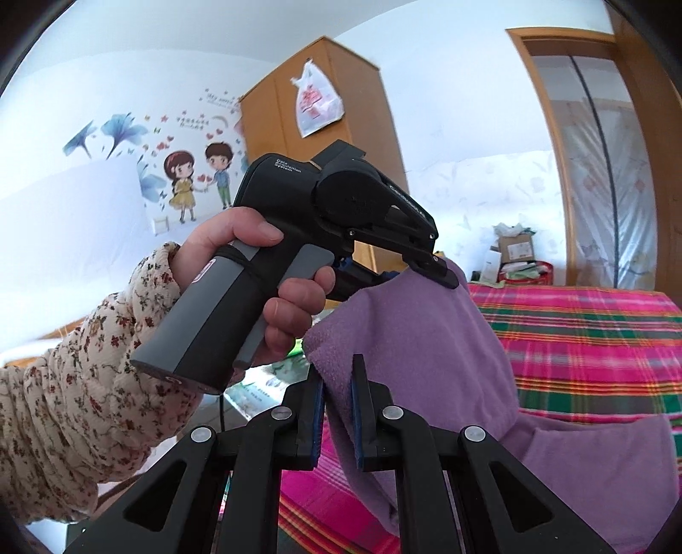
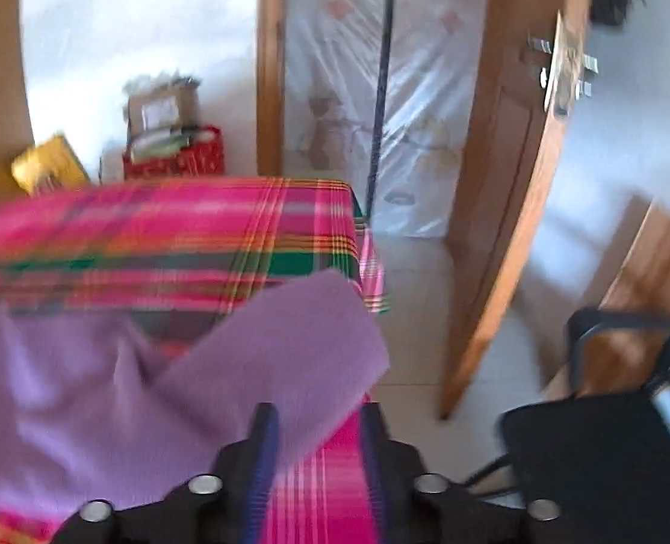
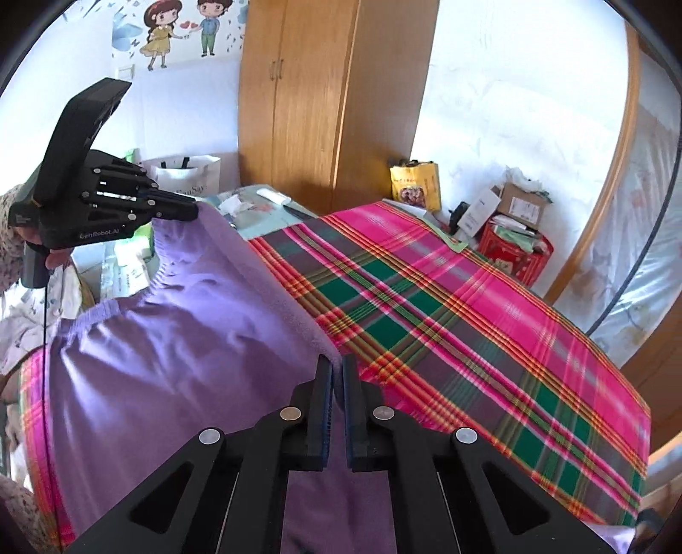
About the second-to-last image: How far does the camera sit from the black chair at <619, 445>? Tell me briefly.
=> The camera is 0.456 m from the black chair at <619, 445>.
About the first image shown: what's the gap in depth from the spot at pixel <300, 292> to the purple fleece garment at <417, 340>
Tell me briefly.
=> Depth difference is 0.027 m.
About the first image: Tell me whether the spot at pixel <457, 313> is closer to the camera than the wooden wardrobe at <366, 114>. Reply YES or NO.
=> YES.
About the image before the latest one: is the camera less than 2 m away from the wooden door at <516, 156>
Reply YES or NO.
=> YES.
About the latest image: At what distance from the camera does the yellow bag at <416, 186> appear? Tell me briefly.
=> Around 1.114 m.
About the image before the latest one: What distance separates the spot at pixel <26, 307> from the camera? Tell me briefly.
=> The spot at pixel <26, 307> sits about 0.220 m away.
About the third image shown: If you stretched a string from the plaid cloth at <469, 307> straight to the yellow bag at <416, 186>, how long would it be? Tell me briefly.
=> Roughly 0.971 m in a straight line.
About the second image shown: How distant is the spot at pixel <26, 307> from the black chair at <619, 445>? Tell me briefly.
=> Around 0.832 m.
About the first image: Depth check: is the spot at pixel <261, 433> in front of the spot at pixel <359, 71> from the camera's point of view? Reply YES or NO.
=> YES.
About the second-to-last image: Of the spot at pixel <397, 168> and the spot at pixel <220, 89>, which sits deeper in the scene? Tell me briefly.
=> The spot at pixel <397, 168> is more distant.
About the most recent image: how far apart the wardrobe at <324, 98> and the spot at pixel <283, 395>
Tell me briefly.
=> roughly 0.982 m
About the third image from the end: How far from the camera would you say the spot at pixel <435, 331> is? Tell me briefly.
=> That's 0.161 m.
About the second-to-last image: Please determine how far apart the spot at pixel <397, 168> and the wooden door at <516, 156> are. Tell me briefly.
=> About 0.997 m apart.
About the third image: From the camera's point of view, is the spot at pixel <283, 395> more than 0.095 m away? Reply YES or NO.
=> YES.
